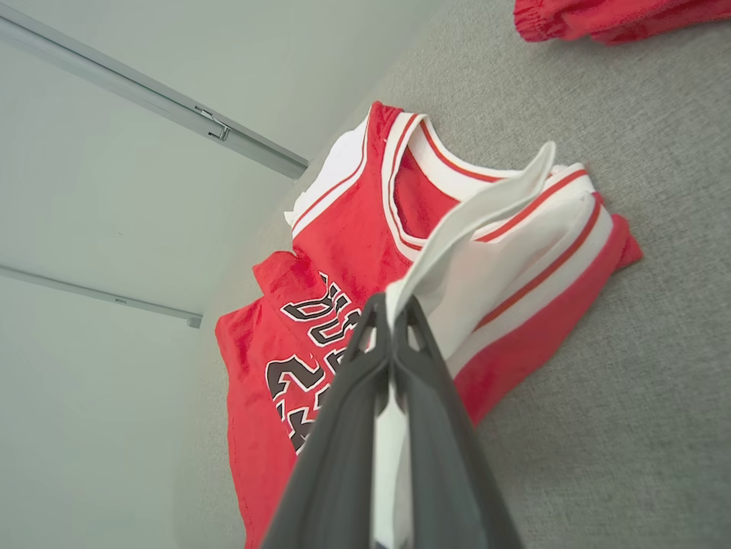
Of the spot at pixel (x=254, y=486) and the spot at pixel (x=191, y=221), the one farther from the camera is the spot at pixel (x=191, y=221).
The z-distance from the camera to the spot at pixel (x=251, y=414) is 15 inches.
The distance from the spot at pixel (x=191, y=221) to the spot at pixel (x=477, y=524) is 44 inches.
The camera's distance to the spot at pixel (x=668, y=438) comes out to 5 inches.
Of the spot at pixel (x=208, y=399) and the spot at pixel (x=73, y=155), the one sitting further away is the spot at pixel (x=73, y=155).
